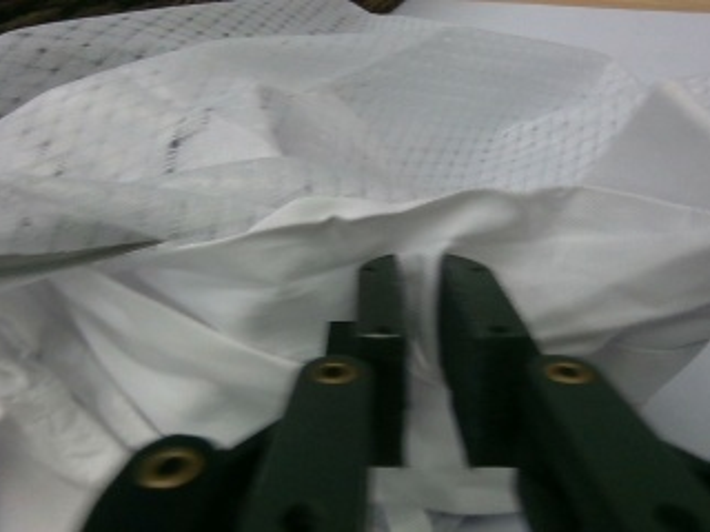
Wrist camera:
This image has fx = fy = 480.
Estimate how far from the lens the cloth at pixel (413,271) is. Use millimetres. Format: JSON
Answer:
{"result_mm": 118}
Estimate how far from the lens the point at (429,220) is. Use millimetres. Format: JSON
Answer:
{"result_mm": 122}
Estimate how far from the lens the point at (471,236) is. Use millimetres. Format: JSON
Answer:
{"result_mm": 123}
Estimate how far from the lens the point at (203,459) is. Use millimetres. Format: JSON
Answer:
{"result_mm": 59}
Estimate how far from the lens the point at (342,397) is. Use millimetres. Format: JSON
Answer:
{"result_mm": 66}
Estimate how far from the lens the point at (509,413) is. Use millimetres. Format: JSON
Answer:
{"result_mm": 74}
